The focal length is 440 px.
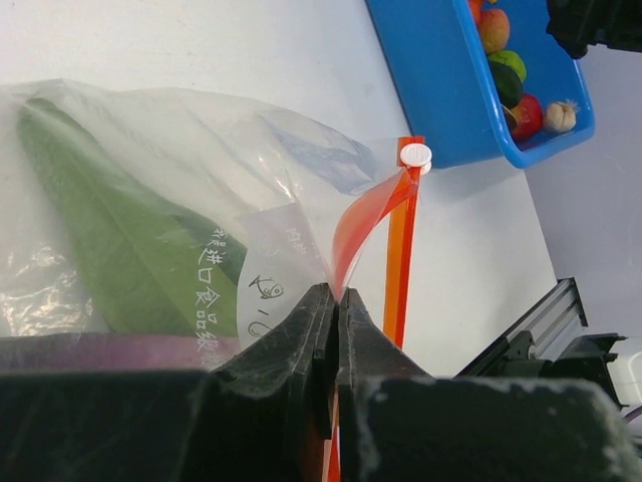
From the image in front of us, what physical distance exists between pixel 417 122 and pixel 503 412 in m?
0.52

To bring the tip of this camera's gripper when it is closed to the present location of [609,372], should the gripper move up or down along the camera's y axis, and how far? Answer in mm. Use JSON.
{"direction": "down", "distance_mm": 121}

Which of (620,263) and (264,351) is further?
(620,263)

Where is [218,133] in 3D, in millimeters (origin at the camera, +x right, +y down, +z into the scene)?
(-80, -84, 348)

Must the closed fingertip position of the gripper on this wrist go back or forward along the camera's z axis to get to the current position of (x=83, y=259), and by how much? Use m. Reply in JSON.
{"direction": "forward", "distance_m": 0.129}

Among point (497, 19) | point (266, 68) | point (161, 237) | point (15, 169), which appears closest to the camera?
point (161, 237)

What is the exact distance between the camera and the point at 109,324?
0.27 meters

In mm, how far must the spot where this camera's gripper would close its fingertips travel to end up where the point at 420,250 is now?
373

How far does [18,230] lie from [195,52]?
0.20 meters

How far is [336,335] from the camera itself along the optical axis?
112 mm

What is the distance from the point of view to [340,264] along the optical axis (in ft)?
0.46

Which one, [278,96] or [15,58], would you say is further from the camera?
[278,96]

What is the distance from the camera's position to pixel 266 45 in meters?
0.42

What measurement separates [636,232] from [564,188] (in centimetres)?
13.3

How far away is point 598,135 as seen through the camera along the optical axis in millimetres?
674

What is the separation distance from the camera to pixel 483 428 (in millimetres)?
31

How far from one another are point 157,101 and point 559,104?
1.779ft

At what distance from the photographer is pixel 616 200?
0.68 m

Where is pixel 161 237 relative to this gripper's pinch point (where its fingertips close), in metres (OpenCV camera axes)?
(-0.097, -0.020, 0.106)

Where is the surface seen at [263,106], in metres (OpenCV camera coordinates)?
(-0.050, -0.118, 0.388)

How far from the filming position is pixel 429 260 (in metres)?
0.51

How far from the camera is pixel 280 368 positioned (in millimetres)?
81

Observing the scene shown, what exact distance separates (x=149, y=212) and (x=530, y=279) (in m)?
0.59

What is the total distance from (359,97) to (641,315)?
613 millimetres

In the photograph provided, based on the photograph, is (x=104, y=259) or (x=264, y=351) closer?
(x=264, y=351)

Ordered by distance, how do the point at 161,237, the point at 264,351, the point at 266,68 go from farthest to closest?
the point at 266,68 > the point at 161,237 > the point at 264,351

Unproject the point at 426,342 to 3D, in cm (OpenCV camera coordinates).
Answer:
(12.0, 11.5, 48.3)
